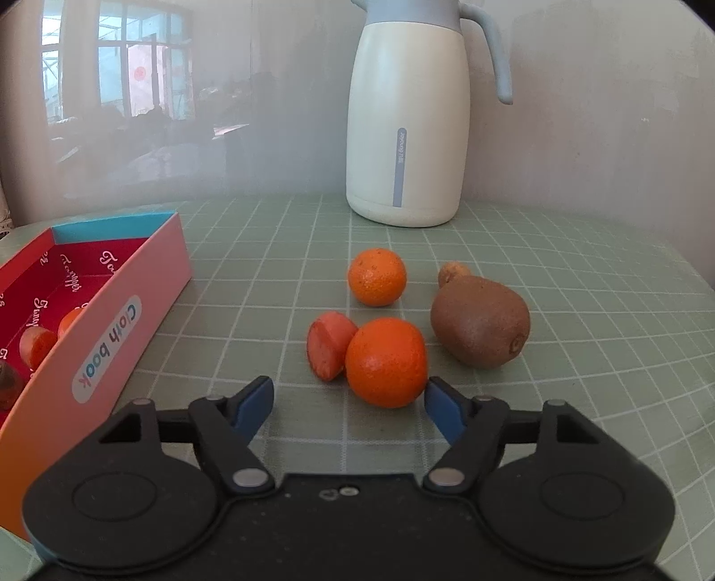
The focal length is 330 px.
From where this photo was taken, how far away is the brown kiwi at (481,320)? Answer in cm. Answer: 15.6 centimeters
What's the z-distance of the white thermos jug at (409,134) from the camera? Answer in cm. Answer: 26.6 centimeters
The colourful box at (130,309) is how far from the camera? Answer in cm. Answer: 16.0 centimeters
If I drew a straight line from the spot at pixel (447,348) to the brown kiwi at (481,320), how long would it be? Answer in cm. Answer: 2.8 centimeters
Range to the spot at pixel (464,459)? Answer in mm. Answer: 61 millimeters
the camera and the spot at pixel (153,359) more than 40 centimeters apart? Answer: nope
